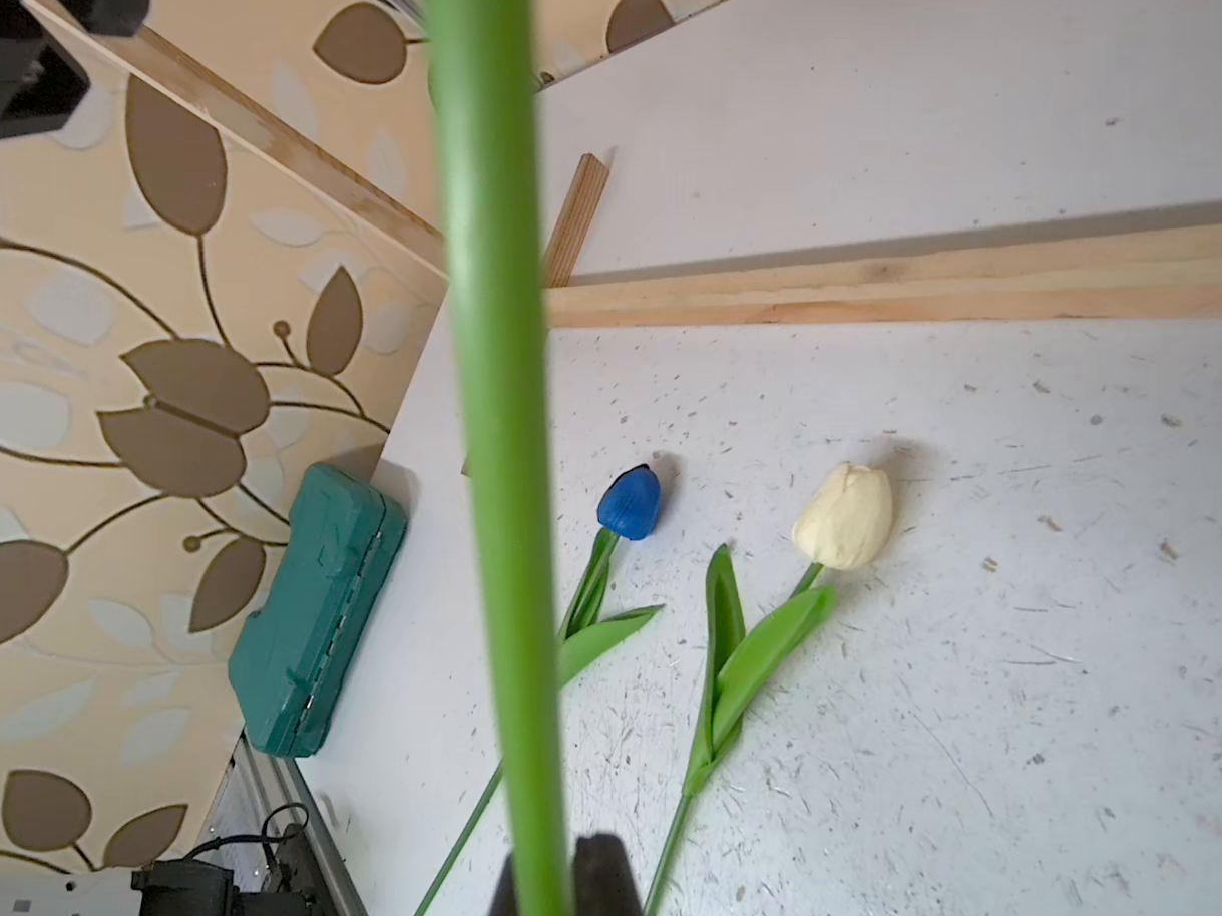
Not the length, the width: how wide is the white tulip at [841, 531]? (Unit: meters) It measures about 0.033m.
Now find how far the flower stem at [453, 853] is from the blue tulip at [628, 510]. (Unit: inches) The distance is about 9.6in.
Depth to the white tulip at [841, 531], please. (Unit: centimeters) Looks like 27.7cm.
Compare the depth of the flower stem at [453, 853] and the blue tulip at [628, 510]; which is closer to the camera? The blue tulip, by the look of it.
